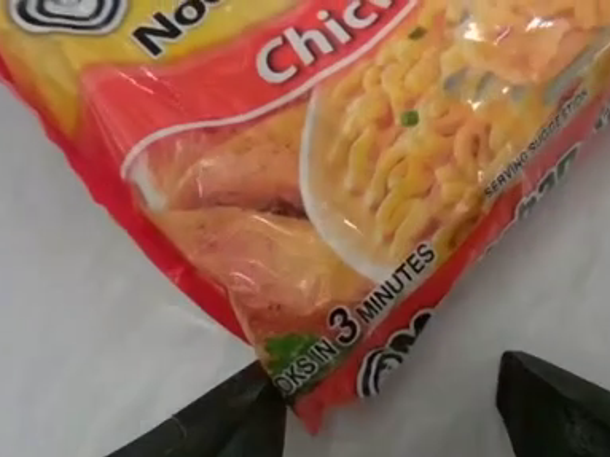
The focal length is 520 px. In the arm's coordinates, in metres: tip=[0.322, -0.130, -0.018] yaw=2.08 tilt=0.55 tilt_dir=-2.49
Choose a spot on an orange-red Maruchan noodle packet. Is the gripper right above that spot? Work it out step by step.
Orange-red Maruchan noodle packet: at (314, 142)
Spot straight below the gripper: (396, 381)
Gap right in the picture ≈ -0.012 m
Gap up in the picture ≈ 0.036 m
Picture right, in the arm's axes = (cos(yaw), sin(yaw)) = (cos(2.08), sin(2.08)) = (-0.487, 0.873)
Picture up, in the arm's axes = (-sin(yaw), cos(yaw)) = (-0.873, -0.487)
Move = gap right × picture right + gap up × picture up = -0.012 × (-0.487, 0.873) + 0.036 × (-0.873, -0.487) = (-0.026, -0.028) m
Target = tip + move = (0.322, -0.130) + (-0.026, -0.028) = (0.296, -0.158) m
Length of the move = √((-0.026)² + (-0.028)²) = 0.038 m
Lined up (within 0.02 m)? 0.038 ≥ 0.02, so no
